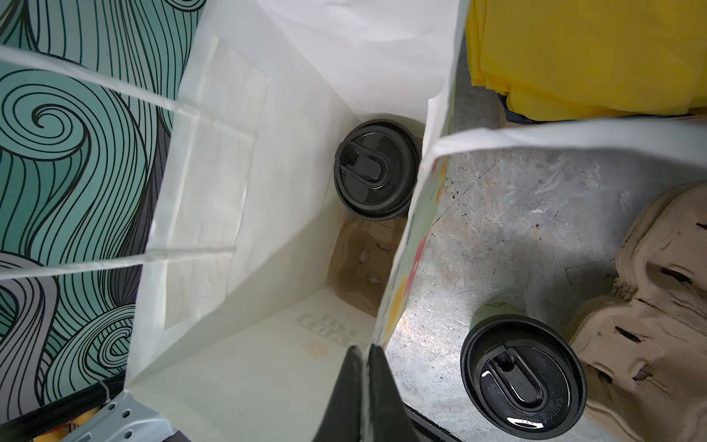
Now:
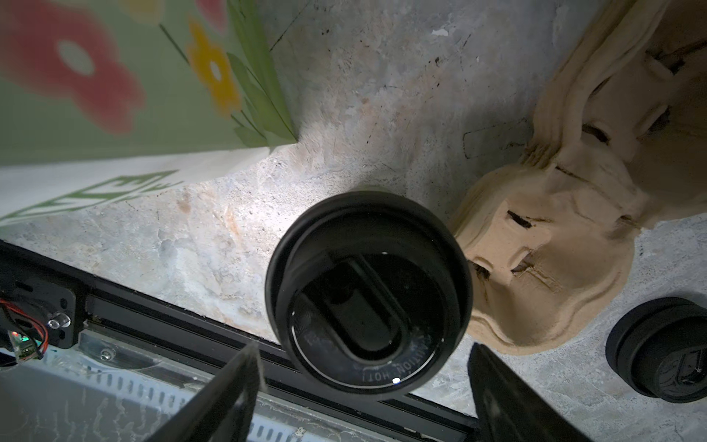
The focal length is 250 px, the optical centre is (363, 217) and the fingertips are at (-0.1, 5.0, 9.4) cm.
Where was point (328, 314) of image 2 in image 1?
[502, 376]
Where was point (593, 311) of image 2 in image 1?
out of view
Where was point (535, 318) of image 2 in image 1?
[664, 423]
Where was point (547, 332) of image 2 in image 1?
[678, 436]
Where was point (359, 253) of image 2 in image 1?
[517, 344]
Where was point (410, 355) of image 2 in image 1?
[550, 409]
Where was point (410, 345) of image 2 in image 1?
[549, 402]
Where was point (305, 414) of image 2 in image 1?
out of view
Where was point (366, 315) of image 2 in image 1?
[522, 380]
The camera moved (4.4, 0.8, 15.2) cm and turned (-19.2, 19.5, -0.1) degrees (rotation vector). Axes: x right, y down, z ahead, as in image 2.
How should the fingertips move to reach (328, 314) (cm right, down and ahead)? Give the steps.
In image 1: (502, 376)
Lens distortion: small
Without the rotation = (502, 376) rotated by (19.2, -19.5, 0.1) degrees = (394, 266)
Shift in x = 394 - 328 = 66 px
Pixels from centre = 394 - 363 = 31 px
Depth = (focal length × move right - pixels from centre × move ahead) / shift = (250 × 4.4 - 31 × 15.2) / 66 = (1100 - 471.2) / 66 = 628.8 / 66 = 9.5 cm
Right of the camera ≈ -1.3 cm
Down from the camera ≈ 3.5 cm
From the fingertips = (right, down, depth) - fingertips = (-1.3, 3.5, 9.5) - (-0.1, 5.0, 9.4) = (-1.2, -1.5, 0.1) cm
Would closing now pinch that exact spot? maybe
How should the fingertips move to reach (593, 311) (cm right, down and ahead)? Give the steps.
In image 1: out of view, so can't triangulate
Depth by eye ≈ 15.7 cm
Right of the camera ≈ 14.5 cm
Down from the camera ≈ 5.5 cm
From the fingertips = (right, down, depth) - fingertips = (14.5, 5.5, 15.7) - (-0.1, 5.0, 9.4) = (14.6, 0.5, 6.3) cm
Would closing now pinch that exact spot? no
